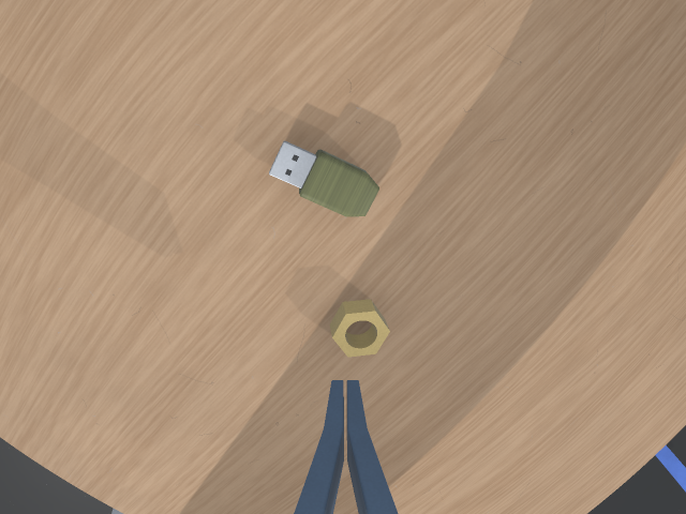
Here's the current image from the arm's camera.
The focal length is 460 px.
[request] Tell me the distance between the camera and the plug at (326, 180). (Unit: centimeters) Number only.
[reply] 15.0
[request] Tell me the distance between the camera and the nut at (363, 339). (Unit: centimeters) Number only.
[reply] 18.1
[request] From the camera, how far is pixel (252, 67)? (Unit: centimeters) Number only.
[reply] 14.3
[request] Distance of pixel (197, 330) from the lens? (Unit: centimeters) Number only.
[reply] 17.6
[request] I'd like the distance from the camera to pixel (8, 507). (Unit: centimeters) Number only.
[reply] 104.8
